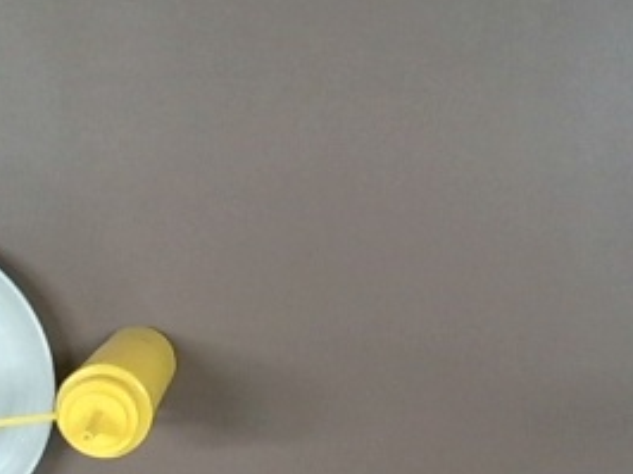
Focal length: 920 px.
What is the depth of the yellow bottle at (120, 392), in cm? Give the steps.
True span ~ 4.1 cm
Edge pixels: (77, 371), (154, 409)
Apparent span = sqrt((154 - 77)**2 + (409 - 371)**2) = 86 px
Distance from the camera = focal length * true span / apparent span = 920 * 4.1 / 86 = 43.9 cm
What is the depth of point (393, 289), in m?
0.580
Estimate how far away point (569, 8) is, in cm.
55.0
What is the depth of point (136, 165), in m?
0.566
